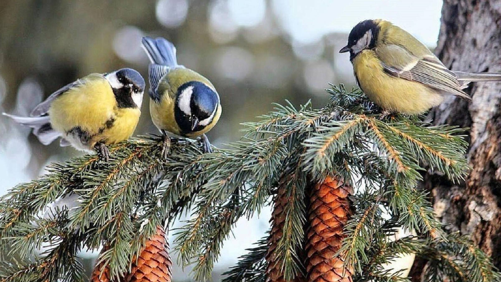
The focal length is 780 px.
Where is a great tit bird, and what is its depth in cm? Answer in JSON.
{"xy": [89, 111], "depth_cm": 81.9}
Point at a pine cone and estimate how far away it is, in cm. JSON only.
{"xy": [276, 237], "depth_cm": 60.7}
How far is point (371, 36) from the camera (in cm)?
79.4
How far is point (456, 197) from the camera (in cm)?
73.0
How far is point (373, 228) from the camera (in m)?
0.600
